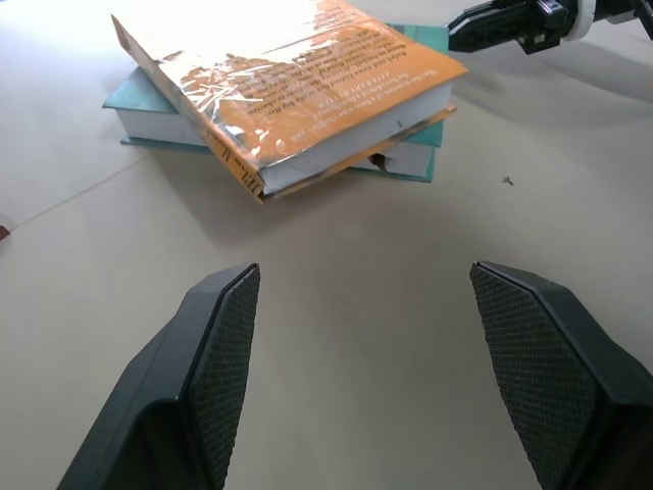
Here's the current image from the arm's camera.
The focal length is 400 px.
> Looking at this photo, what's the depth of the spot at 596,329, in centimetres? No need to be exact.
Approximately 7 cm
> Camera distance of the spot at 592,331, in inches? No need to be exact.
Approximately 3 in
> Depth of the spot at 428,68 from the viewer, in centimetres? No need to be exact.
Approximately 26 cm
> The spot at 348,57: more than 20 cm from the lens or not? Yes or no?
Yes
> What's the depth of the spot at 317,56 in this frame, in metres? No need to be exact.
Approximately 0.27 m
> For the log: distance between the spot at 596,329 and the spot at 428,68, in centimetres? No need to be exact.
Approximately 23 cm
